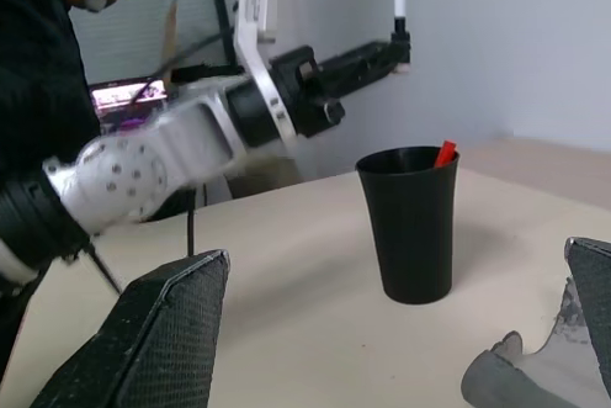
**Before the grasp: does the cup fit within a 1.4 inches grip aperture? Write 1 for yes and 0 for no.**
0

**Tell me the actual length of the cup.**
about 5.2 inches

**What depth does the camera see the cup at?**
about 14.4 inches

